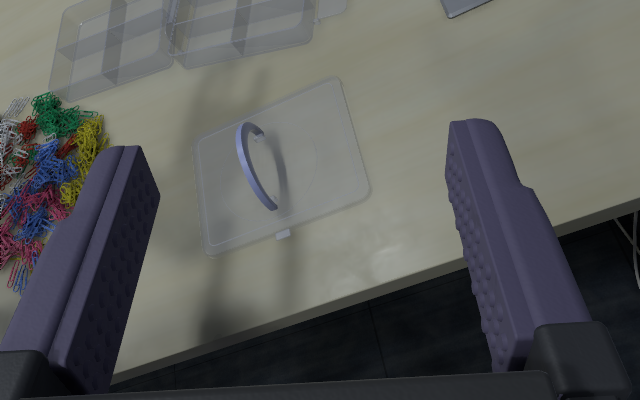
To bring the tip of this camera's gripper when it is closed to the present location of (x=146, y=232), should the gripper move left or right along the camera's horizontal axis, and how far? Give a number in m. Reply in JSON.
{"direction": "left", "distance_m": 0.033}

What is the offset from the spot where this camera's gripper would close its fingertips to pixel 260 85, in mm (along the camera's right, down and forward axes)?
(-50, -98, 390)

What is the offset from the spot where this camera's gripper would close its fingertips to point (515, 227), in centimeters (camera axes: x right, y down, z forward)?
(4.0, 1.4, -3.3)

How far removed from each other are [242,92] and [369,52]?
0.13m

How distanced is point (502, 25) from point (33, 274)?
16.61 inches

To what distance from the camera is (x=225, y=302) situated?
1.455ft

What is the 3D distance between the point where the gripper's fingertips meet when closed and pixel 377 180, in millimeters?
306

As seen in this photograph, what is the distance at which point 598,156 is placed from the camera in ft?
1.22

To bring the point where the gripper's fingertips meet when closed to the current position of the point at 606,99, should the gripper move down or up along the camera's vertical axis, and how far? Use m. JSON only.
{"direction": "up", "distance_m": 0.060}

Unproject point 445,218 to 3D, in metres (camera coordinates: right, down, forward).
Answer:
(0.090, 0.013, 0.398)

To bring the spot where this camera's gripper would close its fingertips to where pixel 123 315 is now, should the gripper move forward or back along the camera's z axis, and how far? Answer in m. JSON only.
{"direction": "back", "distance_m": 0.020}

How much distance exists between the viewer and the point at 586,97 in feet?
1.28

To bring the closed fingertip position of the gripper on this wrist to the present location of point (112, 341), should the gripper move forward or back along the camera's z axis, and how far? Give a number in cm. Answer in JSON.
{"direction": "back", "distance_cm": 2.8}

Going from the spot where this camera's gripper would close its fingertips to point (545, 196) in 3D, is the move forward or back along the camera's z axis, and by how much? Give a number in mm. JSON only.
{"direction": "forward", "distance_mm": 246}

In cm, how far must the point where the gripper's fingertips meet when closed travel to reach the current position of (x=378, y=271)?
28.3

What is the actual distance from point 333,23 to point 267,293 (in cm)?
25.6

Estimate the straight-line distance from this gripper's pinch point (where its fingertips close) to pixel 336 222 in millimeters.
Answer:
303

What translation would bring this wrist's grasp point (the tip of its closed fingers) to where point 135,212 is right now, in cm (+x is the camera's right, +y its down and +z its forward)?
(-3.4, 1.2, -1.0)

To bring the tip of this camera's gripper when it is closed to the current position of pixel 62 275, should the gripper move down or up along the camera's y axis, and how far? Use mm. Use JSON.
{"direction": "down", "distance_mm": 23}

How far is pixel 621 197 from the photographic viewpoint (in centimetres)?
35.6
